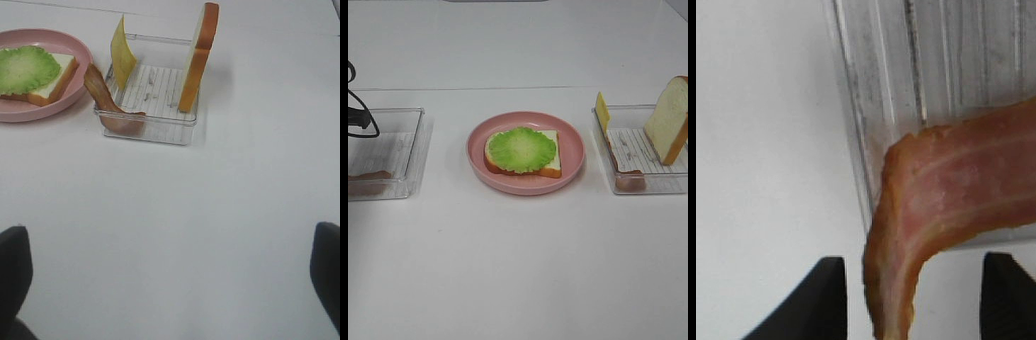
[request] The brown bacon strip located at column 1015, row 167 is how far from pixel column 722, row 199?
[reply] 4.0 in
[request] Work out how much farther pixel column 970, row 85 lies from the camera than pixel column 884, row 228 does.
[reply] 1.5 in
[request] At what distance from the camera does the brown bacon strip located at column 1015, row 167 appear?
[reply] 6.4 in
[request] How much more remote from the camera is pixel column 722, row 199 than pixel column 948, row 26?
[reply] 1.3 in
